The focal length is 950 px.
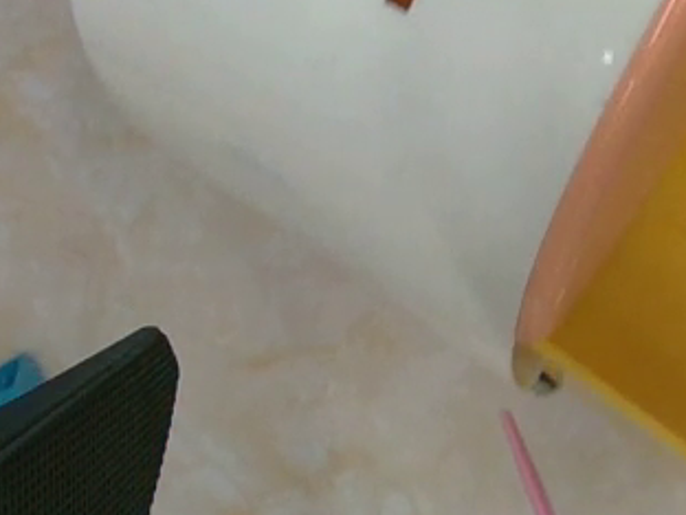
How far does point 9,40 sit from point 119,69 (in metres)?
0.272

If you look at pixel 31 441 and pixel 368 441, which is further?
pixel 368 441

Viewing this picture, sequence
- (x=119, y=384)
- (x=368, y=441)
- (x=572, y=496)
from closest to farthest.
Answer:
(x=119, y=384)
(x=572, y=496)
(x=368, y=441)

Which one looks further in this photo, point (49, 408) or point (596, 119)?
point (596, 119)

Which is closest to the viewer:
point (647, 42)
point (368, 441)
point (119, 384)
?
point (119, 384)

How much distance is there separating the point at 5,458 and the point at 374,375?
347mm

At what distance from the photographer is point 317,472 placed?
434 millimetres

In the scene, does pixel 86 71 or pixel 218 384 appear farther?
pixel 86 71

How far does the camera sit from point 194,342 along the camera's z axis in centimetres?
46.5

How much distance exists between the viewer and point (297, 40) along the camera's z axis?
0.245 metres

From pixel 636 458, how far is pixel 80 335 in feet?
0.882

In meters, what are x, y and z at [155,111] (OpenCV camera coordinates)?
(-0.058, -0.046, 0.302)

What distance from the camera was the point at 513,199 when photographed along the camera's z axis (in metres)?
0.222

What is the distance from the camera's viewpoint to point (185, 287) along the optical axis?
47.3cm

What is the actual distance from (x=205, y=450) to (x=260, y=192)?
0.628ft

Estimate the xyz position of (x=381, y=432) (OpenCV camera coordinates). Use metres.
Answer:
(0.018, 0.078, 0.432)

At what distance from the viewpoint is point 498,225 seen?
0.746 feet

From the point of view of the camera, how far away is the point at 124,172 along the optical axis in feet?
1.638

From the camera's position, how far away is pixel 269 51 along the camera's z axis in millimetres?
252

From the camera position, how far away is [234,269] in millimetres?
470

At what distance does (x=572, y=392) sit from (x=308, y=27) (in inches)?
9.40

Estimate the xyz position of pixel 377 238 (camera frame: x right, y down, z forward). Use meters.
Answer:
(0.010, -0.005, 0.264)

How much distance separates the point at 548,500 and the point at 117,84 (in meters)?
0.246
